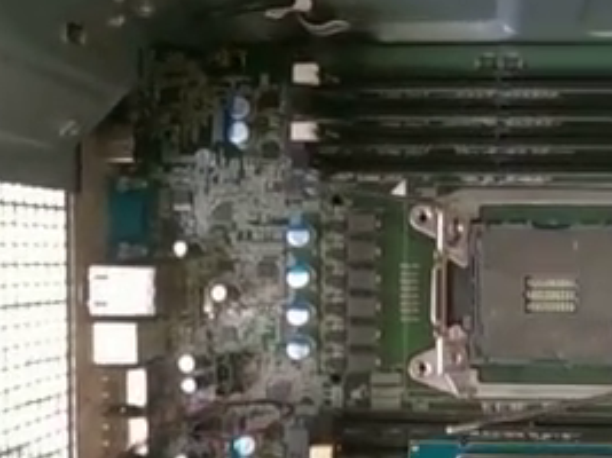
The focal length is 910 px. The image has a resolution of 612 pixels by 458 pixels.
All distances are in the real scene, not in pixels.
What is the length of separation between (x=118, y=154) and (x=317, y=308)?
0.289ft

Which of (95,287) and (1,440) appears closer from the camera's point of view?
(1,440)

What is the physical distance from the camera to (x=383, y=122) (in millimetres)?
337

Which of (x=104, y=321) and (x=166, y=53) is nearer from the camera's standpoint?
(x=104, y=321)

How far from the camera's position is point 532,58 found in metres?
0.327

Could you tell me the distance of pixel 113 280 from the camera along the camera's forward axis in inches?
12.90

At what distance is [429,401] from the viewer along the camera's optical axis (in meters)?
0.330

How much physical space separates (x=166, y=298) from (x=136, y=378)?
3.1cm

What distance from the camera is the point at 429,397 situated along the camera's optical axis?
1.084 ft

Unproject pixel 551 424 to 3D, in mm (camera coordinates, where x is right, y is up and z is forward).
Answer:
(88, -71, 315)

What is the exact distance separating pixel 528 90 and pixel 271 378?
14.3cm

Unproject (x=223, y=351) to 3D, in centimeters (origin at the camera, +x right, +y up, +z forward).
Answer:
(-3.0, -4.6, 34.7)

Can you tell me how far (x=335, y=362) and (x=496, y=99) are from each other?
11.4 cm

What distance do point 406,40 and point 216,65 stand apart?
0.233ft

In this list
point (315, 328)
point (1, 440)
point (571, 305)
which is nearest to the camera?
point (1, 440)

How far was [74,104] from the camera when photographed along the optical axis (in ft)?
0.938

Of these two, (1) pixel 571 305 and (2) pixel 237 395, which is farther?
(2) pixel 237 395

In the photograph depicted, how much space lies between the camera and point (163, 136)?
35.7cm

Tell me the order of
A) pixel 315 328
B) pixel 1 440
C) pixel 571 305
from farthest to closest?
pixel 315 328, pixel 571 305, pixel 1 440

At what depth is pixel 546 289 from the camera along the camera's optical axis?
0.320 meters

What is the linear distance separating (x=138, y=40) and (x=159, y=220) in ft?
0.231

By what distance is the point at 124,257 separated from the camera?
1.130 ft

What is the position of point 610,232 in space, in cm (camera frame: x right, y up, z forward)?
(10.9, -0.1, 31.4)
